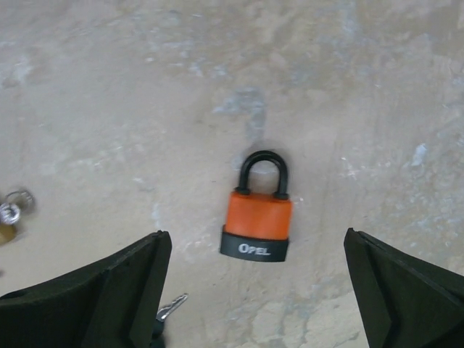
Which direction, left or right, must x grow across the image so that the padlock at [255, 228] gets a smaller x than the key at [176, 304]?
left

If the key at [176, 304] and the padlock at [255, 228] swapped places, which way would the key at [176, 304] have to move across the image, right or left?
right

